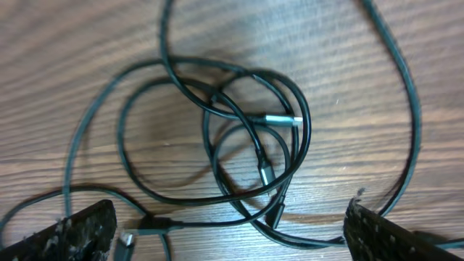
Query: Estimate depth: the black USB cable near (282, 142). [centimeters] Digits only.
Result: 18.3
